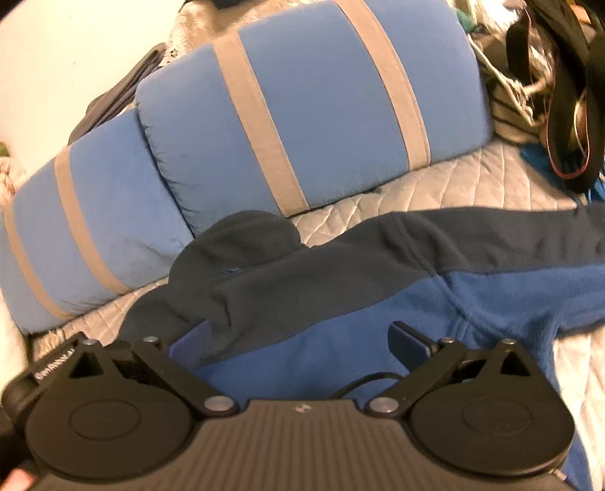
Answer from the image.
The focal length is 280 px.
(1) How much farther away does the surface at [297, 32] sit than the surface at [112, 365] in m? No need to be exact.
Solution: 0.25
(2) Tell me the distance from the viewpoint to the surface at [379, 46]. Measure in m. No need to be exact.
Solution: 0.32
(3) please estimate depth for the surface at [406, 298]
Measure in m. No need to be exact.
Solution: 0.26
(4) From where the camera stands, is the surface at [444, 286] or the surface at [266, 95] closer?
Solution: surface at [444, 286]
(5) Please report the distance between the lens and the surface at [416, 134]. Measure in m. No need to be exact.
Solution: 0.38
